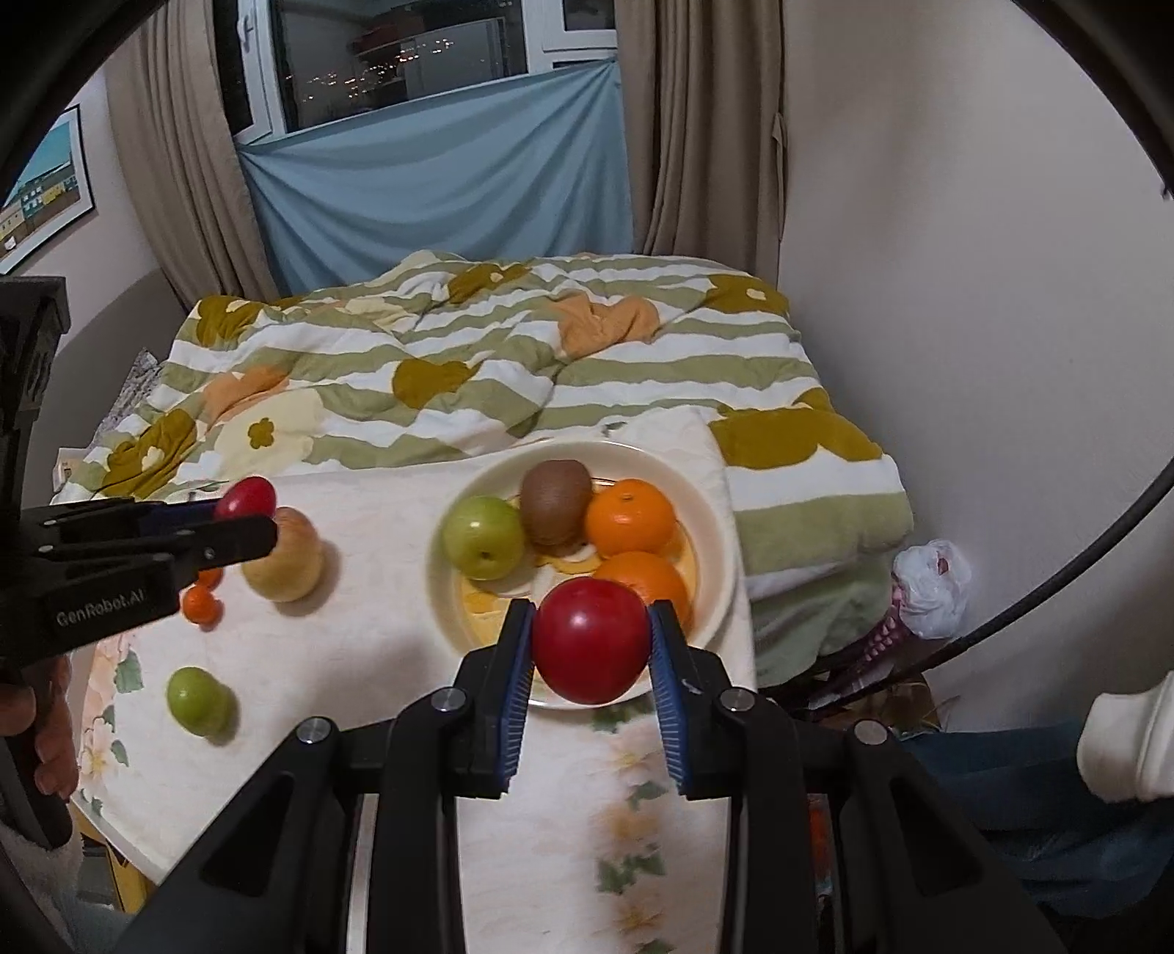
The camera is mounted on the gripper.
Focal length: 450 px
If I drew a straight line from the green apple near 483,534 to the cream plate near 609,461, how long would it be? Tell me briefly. Around 118 millimeters.
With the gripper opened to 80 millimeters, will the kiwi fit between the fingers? yes
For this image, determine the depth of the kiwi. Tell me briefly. It's 298 millimeters away.
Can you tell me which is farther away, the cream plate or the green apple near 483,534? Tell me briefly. The cream plate sits farther back.
